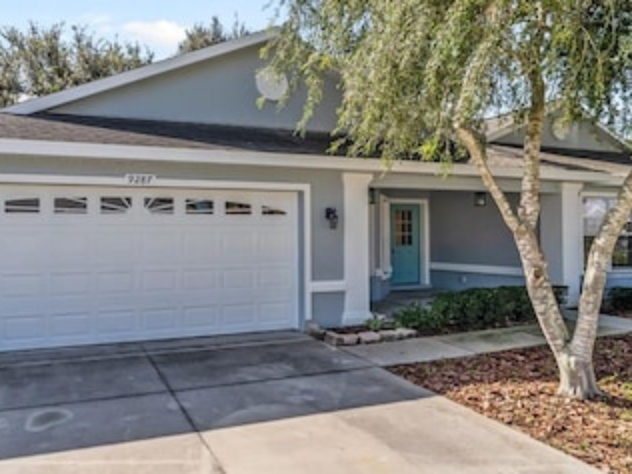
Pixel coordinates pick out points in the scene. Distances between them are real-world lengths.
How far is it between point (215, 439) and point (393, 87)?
376 cm

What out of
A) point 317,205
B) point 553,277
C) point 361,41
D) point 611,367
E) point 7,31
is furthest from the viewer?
point 7,31

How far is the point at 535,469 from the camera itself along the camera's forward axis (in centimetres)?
437

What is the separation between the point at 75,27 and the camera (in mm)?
21779

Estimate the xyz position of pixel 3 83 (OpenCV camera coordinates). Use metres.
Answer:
(-13.13, -6.47, 21.15)

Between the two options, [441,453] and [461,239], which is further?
[461,239]

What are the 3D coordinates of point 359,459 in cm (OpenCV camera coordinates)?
(30, 172, 433)

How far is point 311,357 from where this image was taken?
291 inches

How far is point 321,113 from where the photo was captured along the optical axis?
34.7ft

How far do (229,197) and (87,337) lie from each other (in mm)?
2983

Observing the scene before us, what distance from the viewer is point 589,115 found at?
576cm

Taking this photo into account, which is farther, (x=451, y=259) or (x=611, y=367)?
(x=451, y=259)

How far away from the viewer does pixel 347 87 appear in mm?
6283

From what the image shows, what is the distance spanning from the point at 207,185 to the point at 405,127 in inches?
130

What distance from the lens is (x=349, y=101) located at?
6.19m

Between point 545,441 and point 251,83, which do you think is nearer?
point 545,441

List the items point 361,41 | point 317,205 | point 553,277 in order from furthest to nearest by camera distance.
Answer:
1. point 553,277
2. point 317,205
3. point 361,41

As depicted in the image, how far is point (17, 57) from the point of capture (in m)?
21.3

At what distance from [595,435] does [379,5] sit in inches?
174

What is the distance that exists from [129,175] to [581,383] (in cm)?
601

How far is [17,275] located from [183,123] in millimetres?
3967

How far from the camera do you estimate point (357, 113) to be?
637cm

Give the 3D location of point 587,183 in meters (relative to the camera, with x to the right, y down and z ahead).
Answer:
(5.54, -1.14, 12.29)
